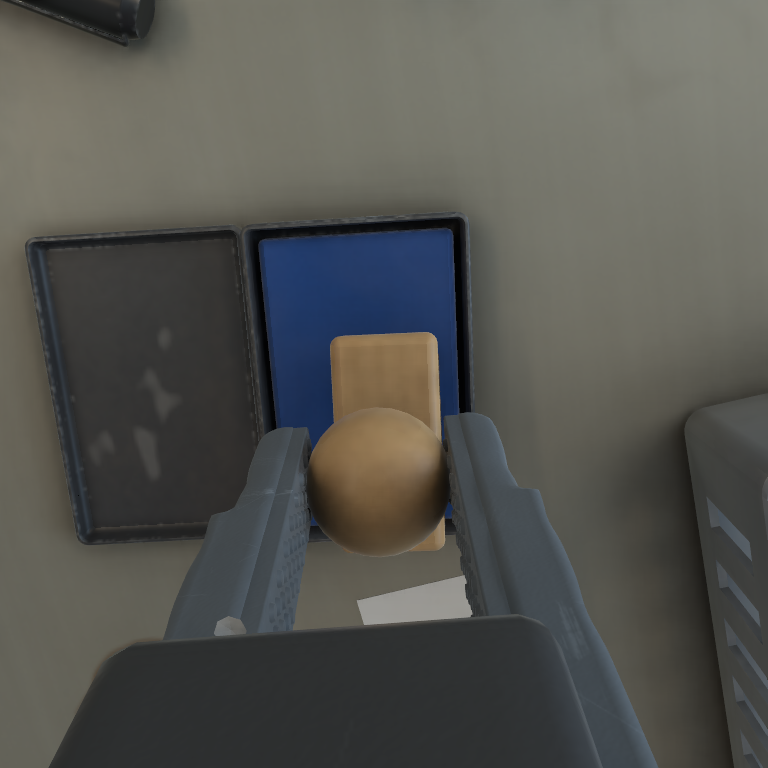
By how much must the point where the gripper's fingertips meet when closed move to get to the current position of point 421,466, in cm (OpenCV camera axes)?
(0.9, 0.0, -2.4)

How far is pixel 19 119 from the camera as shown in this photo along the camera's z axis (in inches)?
9.15

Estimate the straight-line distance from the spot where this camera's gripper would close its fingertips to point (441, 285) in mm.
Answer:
82

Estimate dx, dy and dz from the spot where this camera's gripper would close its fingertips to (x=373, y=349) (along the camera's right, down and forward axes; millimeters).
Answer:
(-2, -26, 30)

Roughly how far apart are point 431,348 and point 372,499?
68mm

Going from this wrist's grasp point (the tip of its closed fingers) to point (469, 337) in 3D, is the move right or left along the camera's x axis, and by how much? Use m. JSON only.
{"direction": "right", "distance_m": 0.029}

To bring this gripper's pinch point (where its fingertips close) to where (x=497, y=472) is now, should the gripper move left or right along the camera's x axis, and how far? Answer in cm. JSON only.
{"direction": "right", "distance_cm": 2.3}

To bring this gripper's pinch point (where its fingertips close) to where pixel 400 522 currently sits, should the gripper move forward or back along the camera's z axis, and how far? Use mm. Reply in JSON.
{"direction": "back", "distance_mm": 25}

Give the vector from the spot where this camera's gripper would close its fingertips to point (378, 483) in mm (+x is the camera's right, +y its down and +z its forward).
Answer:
(0, 3, -28)

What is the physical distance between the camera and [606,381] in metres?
0.25

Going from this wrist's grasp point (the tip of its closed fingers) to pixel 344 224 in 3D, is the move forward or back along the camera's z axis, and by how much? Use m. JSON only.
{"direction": "forward", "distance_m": 0.057}

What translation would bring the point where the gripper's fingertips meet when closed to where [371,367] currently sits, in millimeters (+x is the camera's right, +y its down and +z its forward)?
(-2, -21, 30)

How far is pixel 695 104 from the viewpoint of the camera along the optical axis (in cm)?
23.1

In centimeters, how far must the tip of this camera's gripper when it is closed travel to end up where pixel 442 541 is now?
4.8

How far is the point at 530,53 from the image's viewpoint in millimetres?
227

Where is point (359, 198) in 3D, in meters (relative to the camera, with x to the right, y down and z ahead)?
(-0.008, -0.062, 0.238)

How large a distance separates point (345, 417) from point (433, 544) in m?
0.07

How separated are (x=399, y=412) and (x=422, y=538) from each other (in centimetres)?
2.7

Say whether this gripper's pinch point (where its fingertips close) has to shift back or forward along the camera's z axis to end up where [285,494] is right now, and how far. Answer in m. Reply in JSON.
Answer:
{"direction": "back", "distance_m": 0.033}

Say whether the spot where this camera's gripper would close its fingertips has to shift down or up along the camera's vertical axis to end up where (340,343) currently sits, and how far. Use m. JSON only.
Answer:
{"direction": "up", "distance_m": 0.027}
